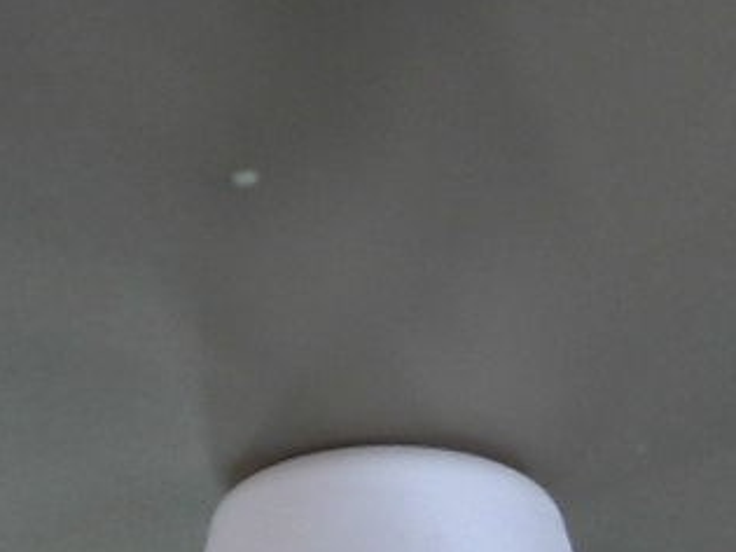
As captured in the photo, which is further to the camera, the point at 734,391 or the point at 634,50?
the point at 734,391

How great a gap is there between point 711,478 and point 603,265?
6.7 centimetres

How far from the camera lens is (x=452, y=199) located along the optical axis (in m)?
0.114

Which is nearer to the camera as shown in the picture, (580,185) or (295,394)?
(580,185)

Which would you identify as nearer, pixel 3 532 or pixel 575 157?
pixel 575 157

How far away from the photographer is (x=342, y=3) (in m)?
0.091

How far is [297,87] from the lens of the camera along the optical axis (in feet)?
0.325

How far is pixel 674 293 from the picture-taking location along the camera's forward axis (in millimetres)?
130

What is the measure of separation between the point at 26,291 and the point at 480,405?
64mm

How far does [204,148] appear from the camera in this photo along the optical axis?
0.347 feet

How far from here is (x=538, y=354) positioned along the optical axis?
0.141m

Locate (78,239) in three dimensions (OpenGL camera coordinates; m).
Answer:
(-0.032, 0.004, -0.118)

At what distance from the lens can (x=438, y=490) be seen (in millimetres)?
155

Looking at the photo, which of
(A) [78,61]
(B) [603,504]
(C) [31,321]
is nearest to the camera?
(A) [78,61]

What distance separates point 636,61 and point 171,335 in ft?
0.218

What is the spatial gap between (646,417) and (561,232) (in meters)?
0.049

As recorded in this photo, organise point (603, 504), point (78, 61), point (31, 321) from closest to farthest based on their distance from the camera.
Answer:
point (78, 61), point (31, 321), point (603, 504)

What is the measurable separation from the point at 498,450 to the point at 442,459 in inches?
0.44

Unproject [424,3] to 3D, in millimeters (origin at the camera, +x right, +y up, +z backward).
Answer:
(5, 23, -92)

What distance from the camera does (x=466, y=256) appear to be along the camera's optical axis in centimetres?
12.3

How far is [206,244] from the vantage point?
119 millimetres

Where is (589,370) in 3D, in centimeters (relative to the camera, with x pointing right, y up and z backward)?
(2.9, -1.2, -14.5)
